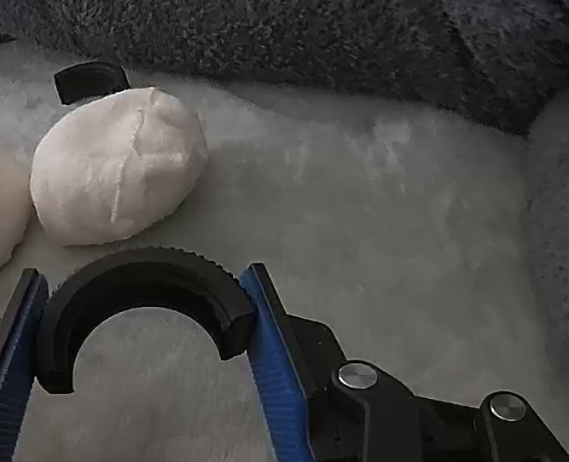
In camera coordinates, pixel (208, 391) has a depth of 155 millimetres.
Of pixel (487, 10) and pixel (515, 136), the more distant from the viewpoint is pixel (515, 136).
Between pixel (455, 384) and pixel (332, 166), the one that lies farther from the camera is pixel (332, 166).
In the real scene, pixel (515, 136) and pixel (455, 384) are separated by 130 millimetres, point to point.
